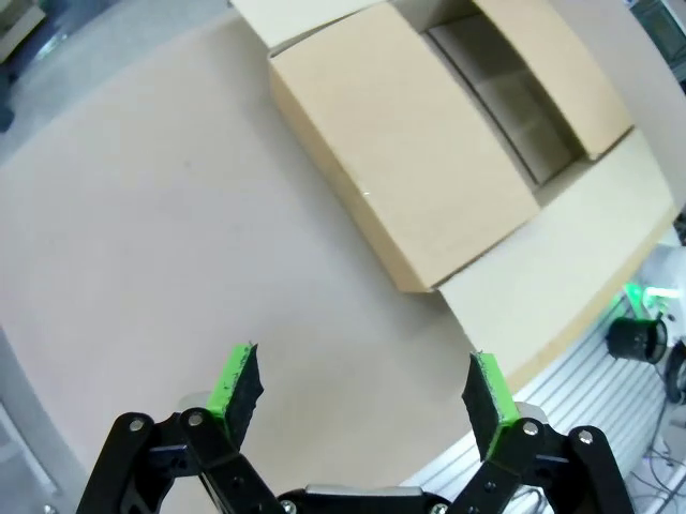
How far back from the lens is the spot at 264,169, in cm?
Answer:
The depth is 39.8 cm.
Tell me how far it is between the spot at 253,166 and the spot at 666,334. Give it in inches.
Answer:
approx 28.8 in
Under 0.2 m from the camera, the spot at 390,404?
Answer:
no
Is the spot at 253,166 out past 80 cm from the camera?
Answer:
no
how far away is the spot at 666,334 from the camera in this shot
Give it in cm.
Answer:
52.5 cm, roughly.
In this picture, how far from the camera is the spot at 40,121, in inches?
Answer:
Roughly 45.0 in.
